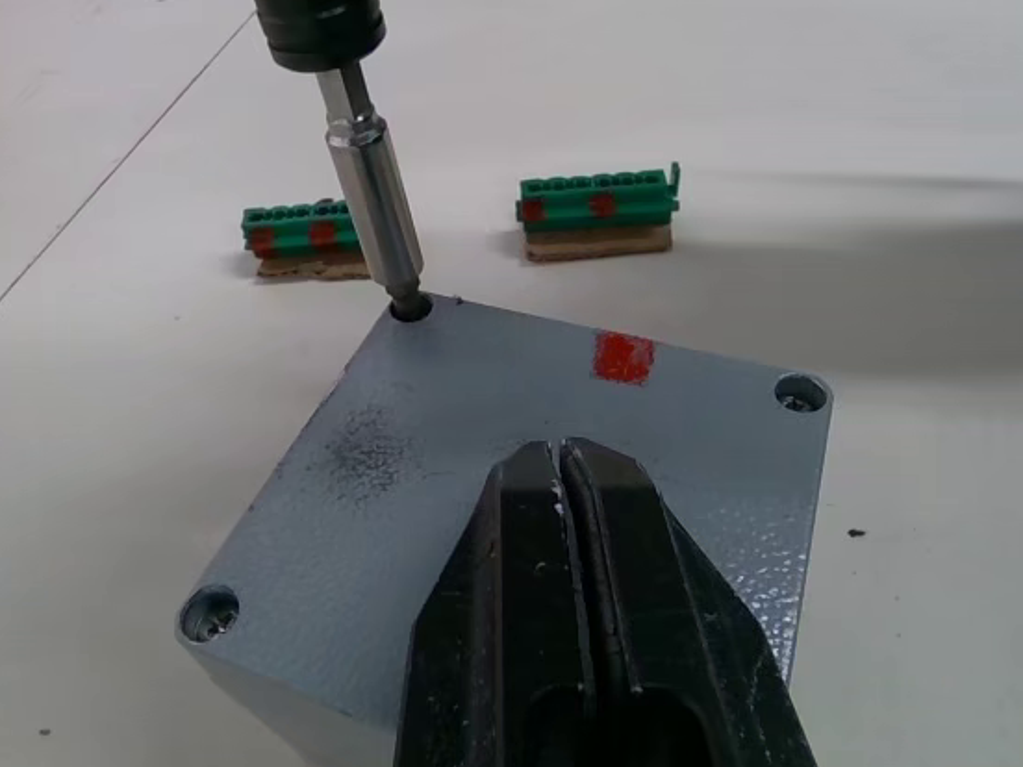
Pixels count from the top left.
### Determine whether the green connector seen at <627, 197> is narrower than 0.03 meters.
Yes

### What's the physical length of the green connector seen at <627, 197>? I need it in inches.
Approximately 1.9 inches

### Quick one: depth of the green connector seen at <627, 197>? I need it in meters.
Approximately 0.216 meters

